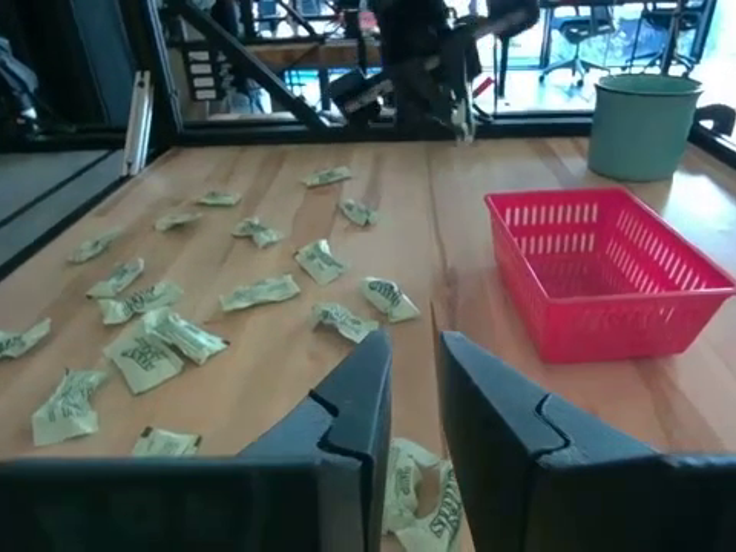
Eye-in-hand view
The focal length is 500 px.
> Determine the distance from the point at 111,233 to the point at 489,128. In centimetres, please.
Around 49.9 centimetres
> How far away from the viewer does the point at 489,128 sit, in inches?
Around 27.5 inches
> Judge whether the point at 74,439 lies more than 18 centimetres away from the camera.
Yes
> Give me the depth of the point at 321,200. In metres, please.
Around 0.543 metres
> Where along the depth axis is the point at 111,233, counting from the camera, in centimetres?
Around 49.2 centimetres
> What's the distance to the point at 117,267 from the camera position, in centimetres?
Around 43.1 centimetres
